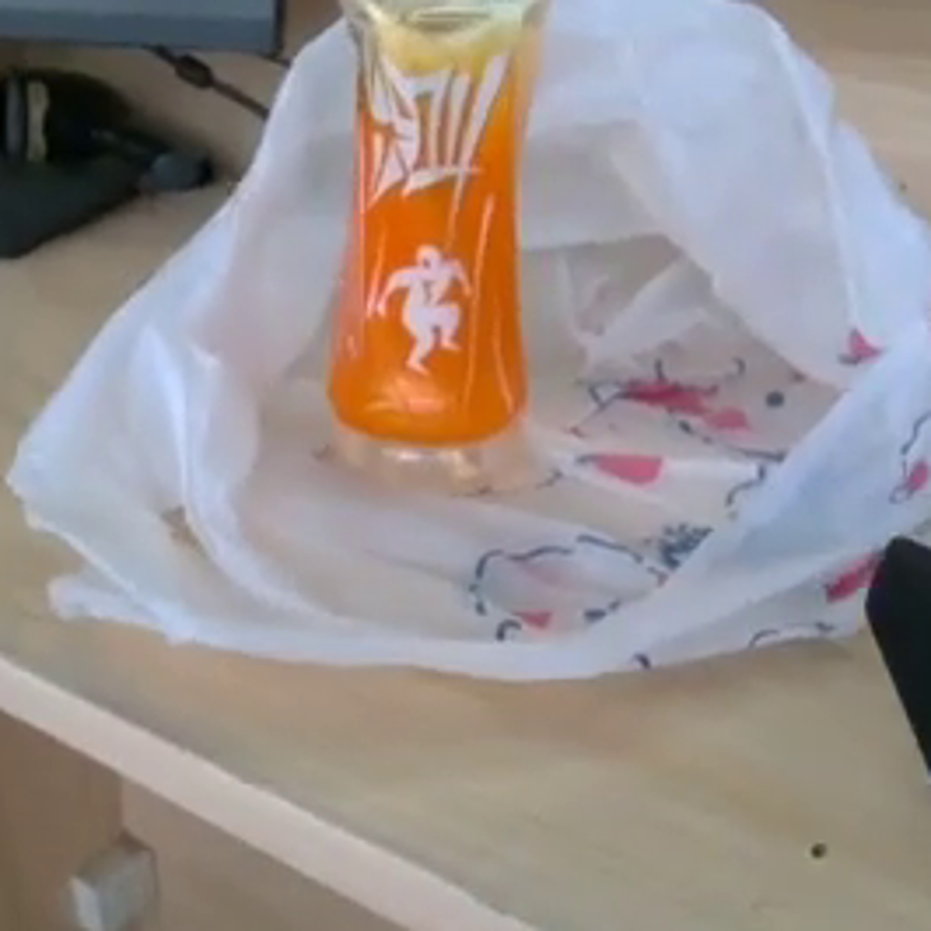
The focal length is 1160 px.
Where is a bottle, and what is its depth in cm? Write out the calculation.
Pixel: (428, 337)
Opposite edges: (348, 242), (516, 247)
Span in the image = √((516 - 348)² + (247 - 242)²) = 168 px
True span ≈ 5.4 cm
Depth = focal length × true span / span in the image = 1160 × 5.4 / 168 = 37.3 cm
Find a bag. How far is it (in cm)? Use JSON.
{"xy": [747, 404], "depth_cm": 45.8}
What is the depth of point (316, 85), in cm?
42.9
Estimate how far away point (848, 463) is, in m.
0.352
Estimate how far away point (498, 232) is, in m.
0.363
